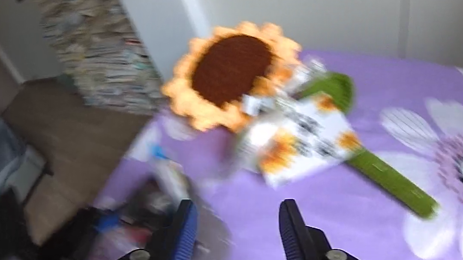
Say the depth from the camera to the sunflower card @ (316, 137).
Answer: 285 mm
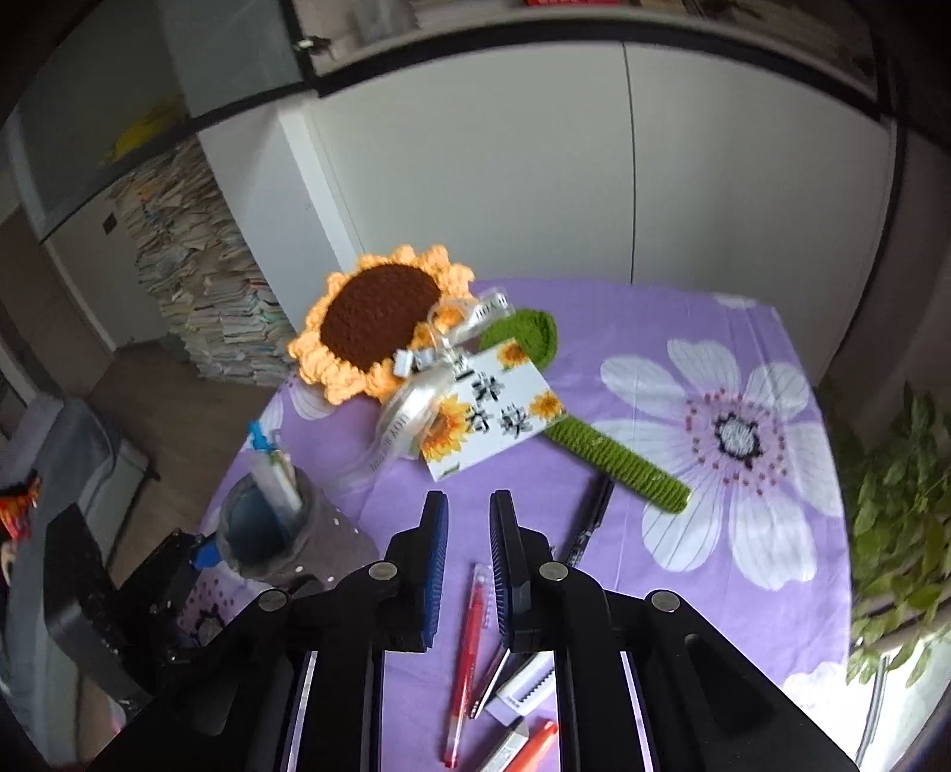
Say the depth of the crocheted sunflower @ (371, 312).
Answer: 321 mm
